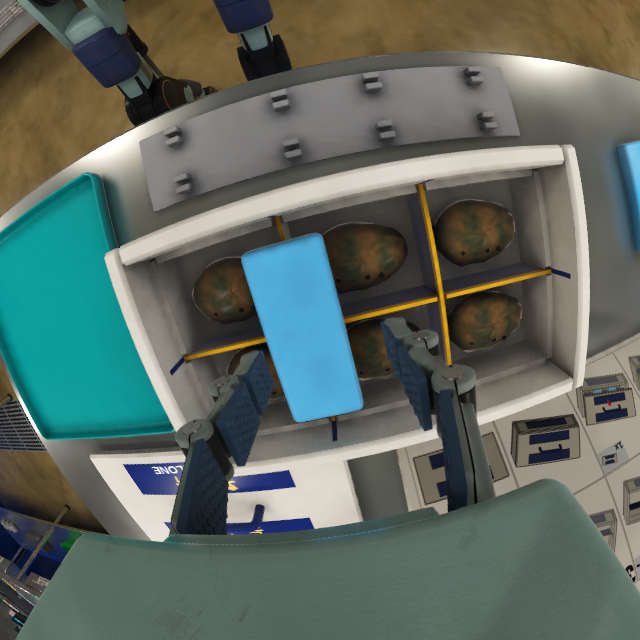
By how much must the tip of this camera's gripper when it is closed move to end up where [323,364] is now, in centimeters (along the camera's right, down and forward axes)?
(0.0, 0.6, 5.9)

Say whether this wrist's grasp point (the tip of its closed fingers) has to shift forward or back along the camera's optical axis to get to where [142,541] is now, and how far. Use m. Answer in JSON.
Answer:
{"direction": "back", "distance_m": 0.124}

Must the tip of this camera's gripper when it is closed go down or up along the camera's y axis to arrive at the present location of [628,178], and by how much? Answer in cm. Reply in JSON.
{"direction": "up", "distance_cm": 19.1}

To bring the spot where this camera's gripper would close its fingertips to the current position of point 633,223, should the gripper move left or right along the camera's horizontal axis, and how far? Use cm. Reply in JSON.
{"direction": "right", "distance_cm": 38.0}

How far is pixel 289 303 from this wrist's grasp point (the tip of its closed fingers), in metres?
0.06

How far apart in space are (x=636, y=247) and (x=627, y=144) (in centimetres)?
12.8

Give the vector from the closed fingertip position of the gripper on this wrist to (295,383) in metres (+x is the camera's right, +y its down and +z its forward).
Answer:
(-0.021, 0.020, 0.064)

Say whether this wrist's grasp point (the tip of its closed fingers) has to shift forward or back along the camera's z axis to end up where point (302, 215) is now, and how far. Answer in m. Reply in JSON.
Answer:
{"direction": "forward", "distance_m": 0.048}

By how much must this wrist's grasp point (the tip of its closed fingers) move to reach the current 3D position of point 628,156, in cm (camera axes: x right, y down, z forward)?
(34.9, -21.2, 4.8)

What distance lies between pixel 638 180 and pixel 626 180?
0.02 m

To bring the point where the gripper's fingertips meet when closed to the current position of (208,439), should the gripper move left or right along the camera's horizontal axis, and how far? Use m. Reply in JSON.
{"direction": "left", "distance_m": 0.045}

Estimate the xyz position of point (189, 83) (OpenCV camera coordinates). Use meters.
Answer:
(-0.342, -0.620, 0.647)

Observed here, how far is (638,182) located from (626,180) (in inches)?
0.65

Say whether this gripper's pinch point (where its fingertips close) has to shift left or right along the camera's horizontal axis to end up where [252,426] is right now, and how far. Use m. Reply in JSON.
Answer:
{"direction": "left", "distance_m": 0.034}

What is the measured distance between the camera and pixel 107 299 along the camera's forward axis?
0.29 metres

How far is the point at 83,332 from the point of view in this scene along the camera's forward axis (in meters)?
0.30

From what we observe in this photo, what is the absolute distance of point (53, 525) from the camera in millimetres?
1409

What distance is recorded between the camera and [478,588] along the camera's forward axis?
0.03m

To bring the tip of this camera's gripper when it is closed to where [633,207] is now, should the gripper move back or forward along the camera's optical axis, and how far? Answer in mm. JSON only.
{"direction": "forward", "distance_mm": 74}

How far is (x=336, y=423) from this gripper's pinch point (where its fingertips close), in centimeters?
11.4
